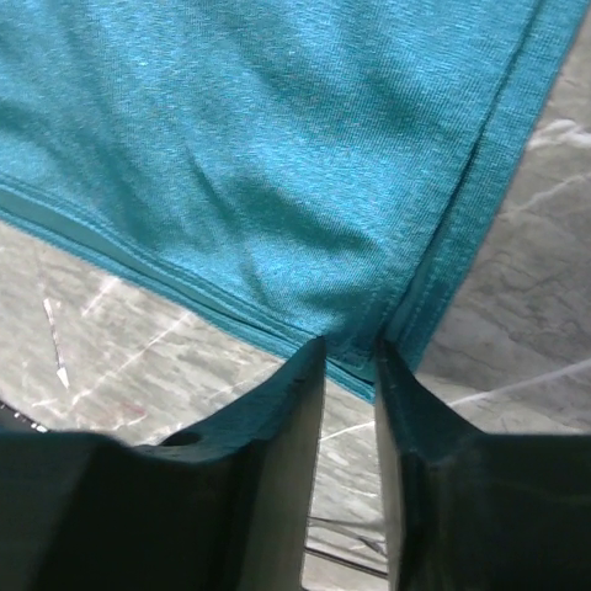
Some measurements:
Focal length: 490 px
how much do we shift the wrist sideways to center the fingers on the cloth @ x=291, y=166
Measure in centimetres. 1.3 left
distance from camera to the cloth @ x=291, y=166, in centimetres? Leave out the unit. 11.9
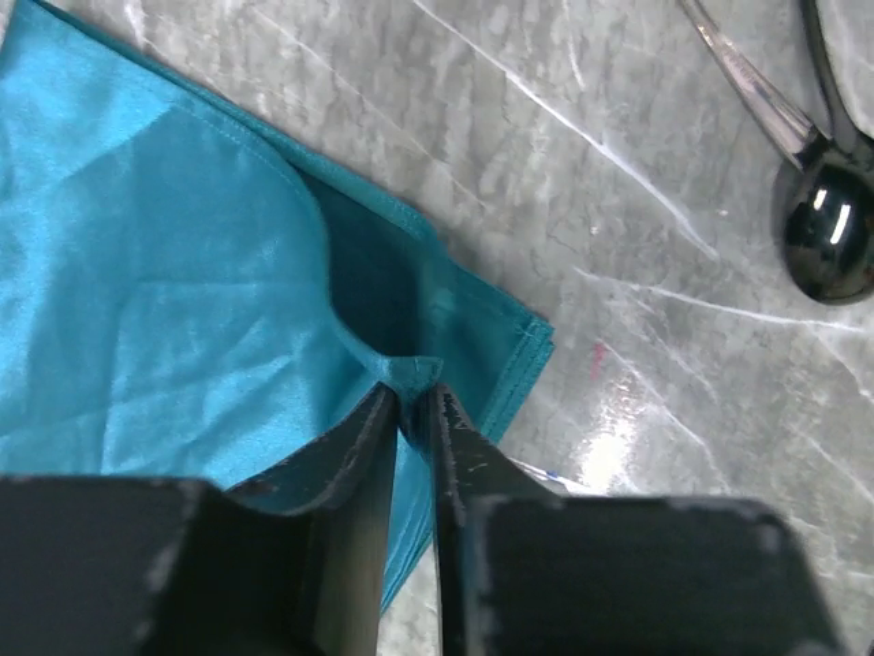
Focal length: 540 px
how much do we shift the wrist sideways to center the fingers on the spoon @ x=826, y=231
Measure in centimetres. 13.7 right
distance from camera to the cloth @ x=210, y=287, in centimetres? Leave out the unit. 21.7
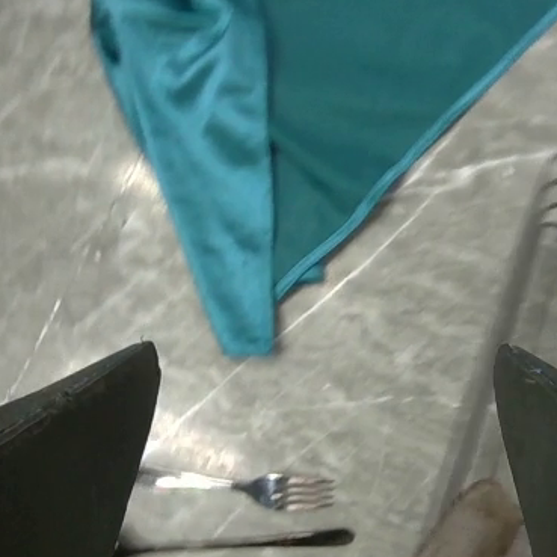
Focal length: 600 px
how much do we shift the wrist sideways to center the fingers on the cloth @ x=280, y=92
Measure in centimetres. 4.5 left
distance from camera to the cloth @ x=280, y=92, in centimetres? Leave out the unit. 44.3
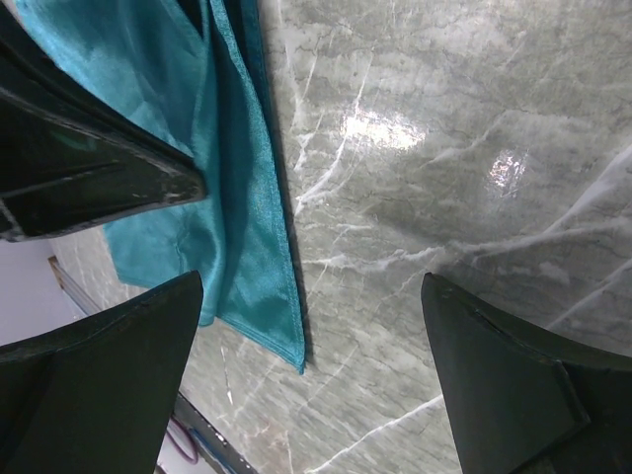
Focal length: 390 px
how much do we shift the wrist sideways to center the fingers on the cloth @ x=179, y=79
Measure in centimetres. 6.7 left
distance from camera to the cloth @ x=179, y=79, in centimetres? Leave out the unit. 19.1
